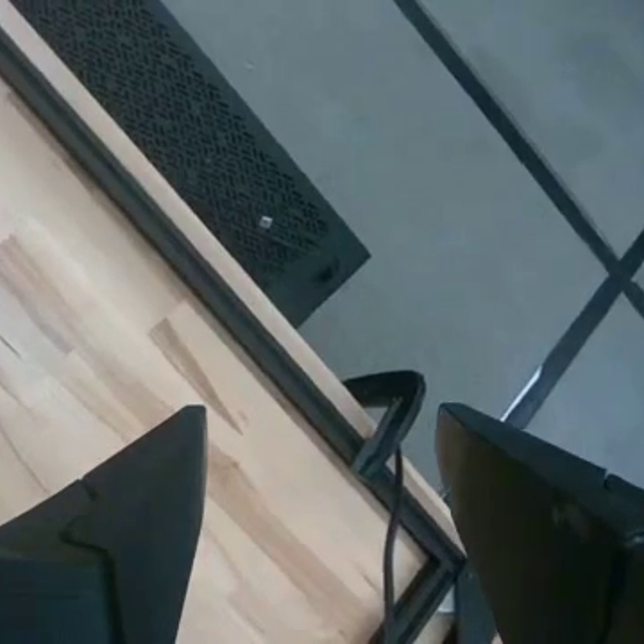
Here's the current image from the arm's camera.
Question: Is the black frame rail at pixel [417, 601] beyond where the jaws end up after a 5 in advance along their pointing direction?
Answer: yes

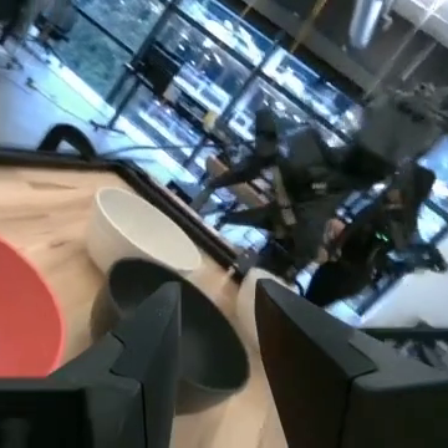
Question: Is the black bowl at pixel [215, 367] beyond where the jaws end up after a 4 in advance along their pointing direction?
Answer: yes

